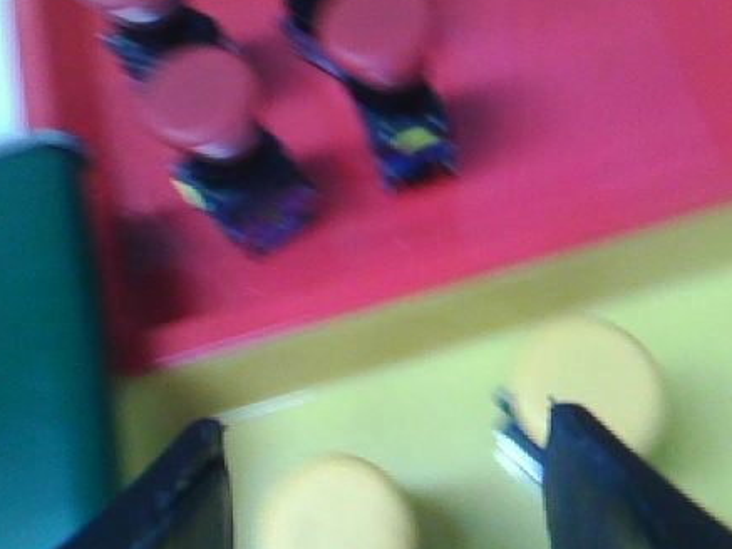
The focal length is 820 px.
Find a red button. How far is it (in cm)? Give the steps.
Position in the image: (203, 94)
Edge pixels: (144, 103), (257, 103)
Apparent size = 257 - 144 = 113 px
Actual size ≈ 3.6 cm
Depth = focal length × actual size / apparent size = 820 × 3.6 / 113 = 26.1 cm
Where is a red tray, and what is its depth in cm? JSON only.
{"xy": [672, 42], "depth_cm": 33.8}
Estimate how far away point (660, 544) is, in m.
0.078
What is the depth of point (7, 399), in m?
0.234
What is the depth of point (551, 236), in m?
0.278
